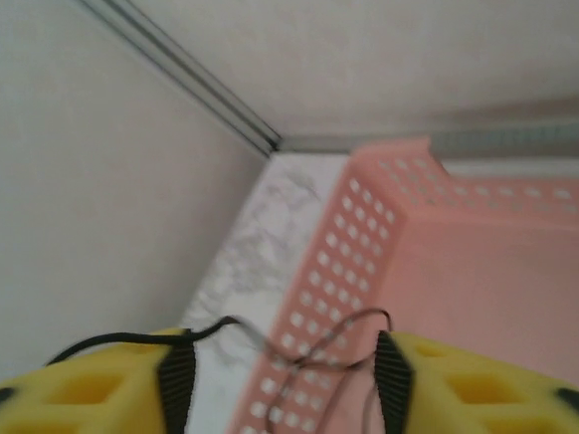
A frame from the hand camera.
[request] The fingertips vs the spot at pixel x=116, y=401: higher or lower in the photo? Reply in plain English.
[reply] In the photo, the fingertips appear higher than the spot at pixel x=116, y=401.
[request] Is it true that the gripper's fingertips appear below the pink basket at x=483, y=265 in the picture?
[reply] Yes.
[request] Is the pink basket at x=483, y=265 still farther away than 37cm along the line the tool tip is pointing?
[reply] No.
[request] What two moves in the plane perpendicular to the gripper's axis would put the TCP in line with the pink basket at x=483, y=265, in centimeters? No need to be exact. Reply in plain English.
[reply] To center the pink basket at x=483, y=265 on the tool axis, the gripper moves 13cm right and 8cm down.
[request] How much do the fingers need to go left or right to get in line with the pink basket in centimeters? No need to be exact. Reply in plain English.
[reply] Measured left/right from the fingertips, the pink basket sits 13cm right.
